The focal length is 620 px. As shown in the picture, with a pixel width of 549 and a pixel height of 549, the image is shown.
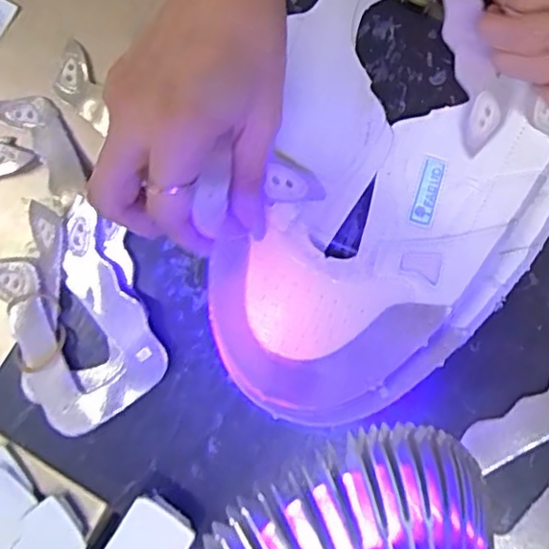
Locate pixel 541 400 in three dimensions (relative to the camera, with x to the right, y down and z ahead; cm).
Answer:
(13.8, 6.3, 31.5)

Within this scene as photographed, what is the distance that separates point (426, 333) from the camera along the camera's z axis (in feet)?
1.016

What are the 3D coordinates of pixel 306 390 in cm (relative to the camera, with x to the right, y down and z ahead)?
(1.8, 5.1, 31.0)

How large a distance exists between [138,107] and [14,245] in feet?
0.609

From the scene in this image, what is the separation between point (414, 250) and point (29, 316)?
0.205 metres

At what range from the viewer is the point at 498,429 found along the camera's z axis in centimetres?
32.1

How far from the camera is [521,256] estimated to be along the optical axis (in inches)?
12.08

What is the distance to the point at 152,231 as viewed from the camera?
0.972ft

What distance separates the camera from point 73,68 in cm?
39.2

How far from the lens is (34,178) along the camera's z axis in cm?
39.8

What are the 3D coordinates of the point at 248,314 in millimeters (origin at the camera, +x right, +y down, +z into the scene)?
(-10, 16, 318)

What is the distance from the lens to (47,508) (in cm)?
38.6

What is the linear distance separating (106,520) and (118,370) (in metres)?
0.089

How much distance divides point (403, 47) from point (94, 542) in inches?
12.40

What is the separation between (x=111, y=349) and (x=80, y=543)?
0.103 meters

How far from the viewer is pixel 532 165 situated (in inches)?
12.22

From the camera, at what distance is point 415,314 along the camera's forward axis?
1.032 feet

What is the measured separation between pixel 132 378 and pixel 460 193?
196 millimetres
